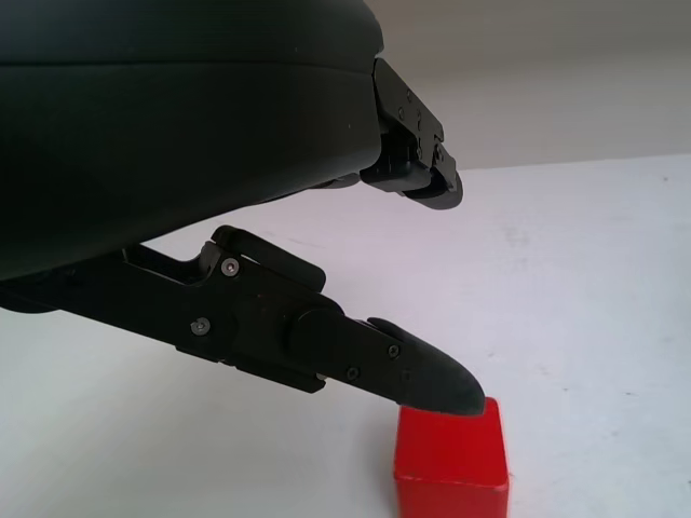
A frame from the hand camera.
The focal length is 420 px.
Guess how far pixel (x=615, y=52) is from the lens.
405 millimeters
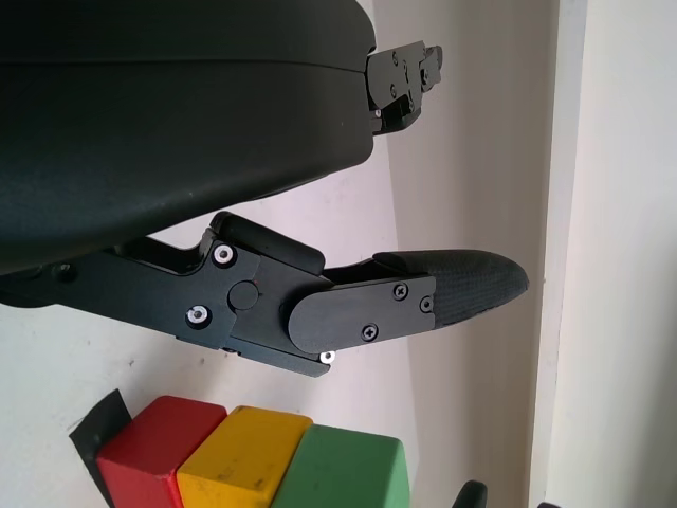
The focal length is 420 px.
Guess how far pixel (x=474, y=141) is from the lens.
510 millimeters
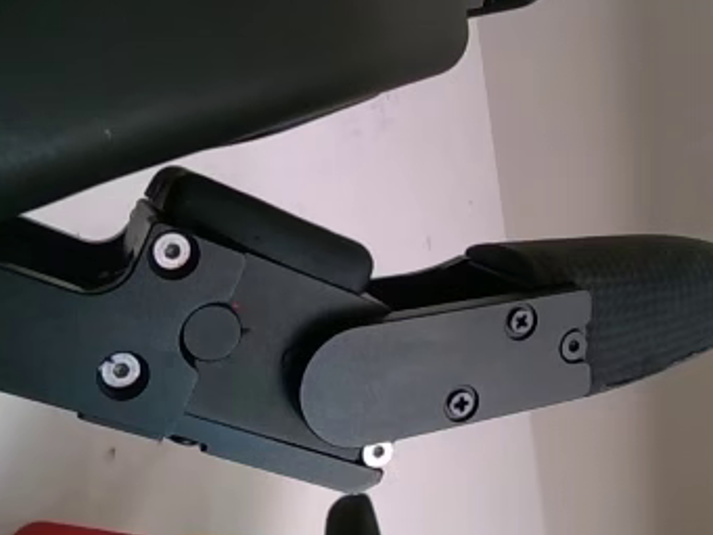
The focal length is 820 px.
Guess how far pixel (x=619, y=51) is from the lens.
514 millimeters
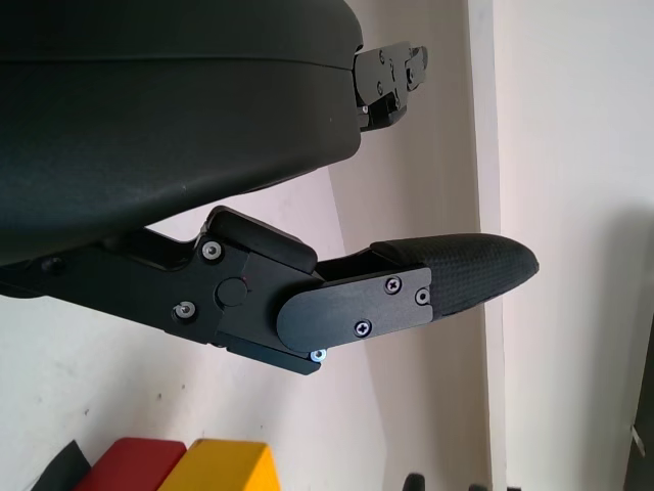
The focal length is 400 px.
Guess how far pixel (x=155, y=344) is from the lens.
258 millimeters
